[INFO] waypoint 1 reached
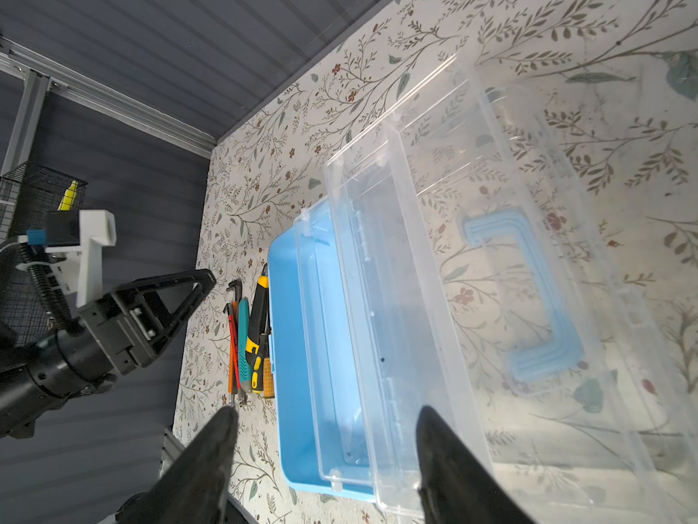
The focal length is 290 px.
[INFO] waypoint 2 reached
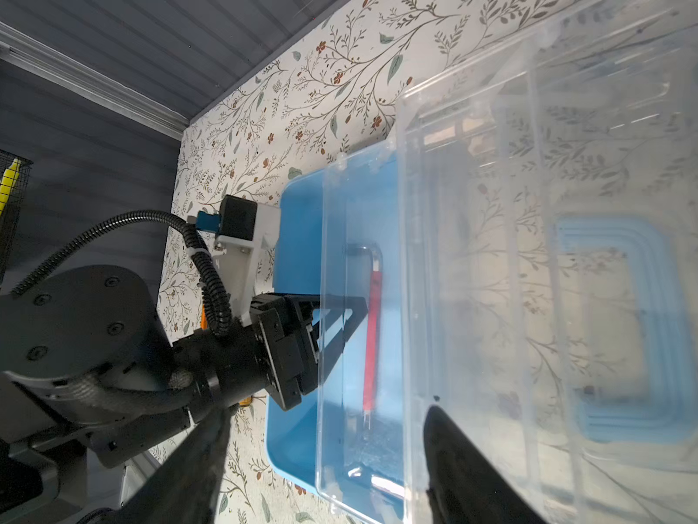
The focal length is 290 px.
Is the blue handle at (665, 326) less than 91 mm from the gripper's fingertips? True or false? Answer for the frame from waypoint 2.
false
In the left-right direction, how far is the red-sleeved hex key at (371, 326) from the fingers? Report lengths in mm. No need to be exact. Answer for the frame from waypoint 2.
right by 47
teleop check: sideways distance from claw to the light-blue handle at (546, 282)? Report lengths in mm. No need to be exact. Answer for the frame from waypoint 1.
right by 178
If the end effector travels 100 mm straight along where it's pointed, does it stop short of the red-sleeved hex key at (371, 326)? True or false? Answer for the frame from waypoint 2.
true
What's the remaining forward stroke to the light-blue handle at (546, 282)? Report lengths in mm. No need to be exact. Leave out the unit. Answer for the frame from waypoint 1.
137
